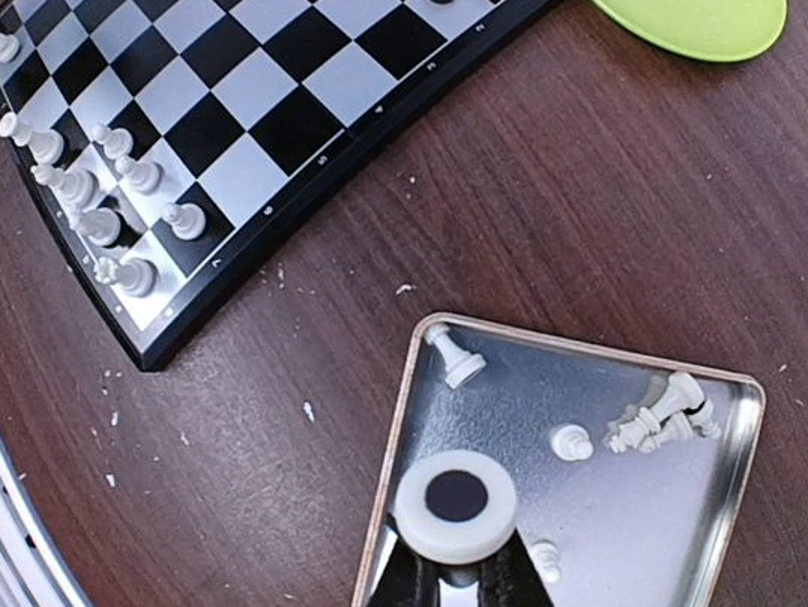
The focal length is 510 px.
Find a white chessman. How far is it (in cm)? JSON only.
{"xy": [463, 364], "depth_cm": 20.0}
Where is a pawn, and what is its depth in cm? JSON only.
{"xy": [185, 218], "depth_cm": 19.4}
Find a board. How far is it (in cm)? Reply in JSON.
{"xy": [259, 51], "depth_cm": 21.7}
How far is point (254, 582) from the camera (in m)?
0.196
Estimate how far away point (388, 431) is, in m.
0.211
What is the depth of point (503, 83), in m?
0.237
